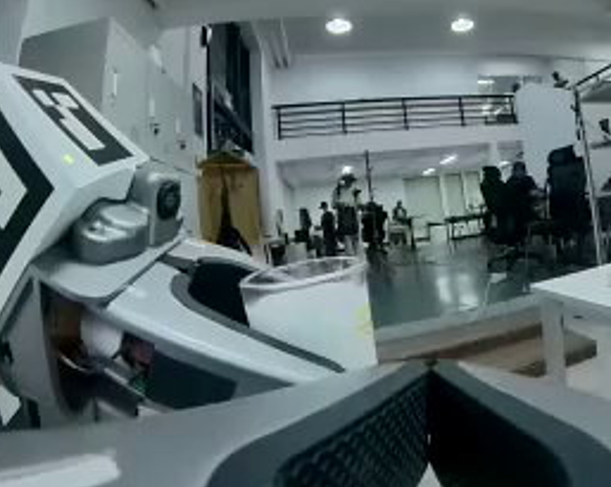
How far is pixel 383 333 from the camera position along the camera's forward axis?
235.6 centimetres

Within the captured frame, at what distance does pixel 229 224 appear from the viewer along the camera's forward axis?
2536mm

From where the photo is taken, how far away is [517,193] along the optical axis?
295.6cm

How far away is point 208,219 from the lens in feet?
8.43

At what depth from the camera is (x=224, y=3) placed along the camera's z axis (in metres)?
2.17

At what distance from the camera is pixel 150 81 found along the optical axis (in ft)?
4.66

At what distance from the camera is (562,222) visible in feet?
7.76

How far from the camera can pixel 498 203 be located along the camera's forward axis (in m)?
3.08
